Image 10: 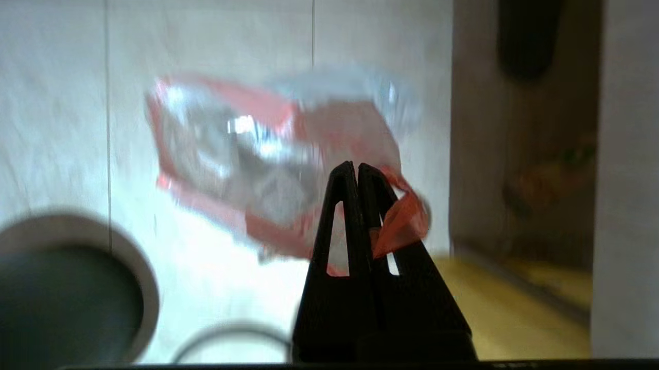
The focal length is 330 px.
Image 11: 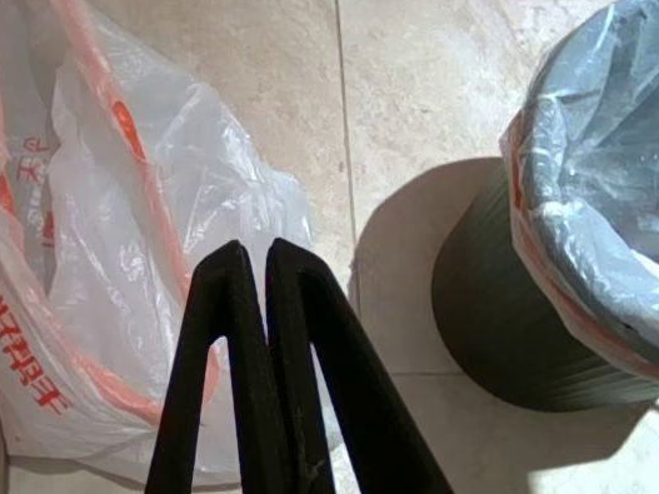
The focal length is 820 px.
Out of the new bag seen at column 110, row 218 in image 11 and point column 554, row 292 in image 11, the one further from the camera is the new bag seen at column 110, row 218 in image 11.
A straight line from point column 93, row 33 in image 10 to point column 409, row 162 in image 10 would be 20.0 in long.
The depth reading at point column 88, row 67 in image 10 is 19.0 in.
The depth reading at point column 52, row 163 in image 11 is 21.8 in.
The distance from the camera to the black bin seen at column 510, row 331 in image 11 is 24.2 in.
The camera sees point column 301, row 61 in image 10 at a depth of 19.6 in.
